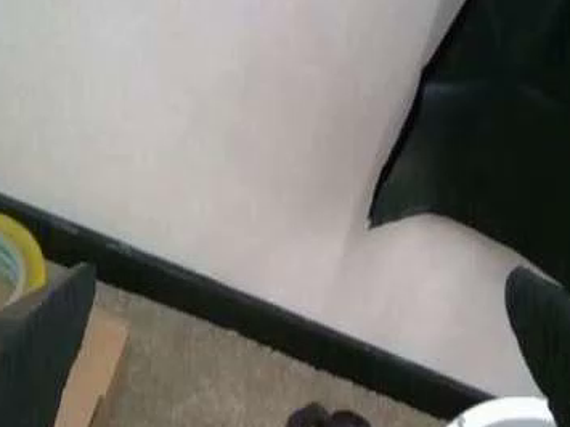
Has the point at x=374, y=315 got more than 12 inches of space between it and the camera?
Yes
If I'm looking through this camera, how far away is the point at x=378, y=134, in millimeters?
483 millimeters
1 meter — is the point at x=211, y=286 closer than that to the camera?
Yes
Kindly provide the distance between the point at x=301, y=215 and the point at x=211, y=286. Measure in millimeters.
134 millimeters
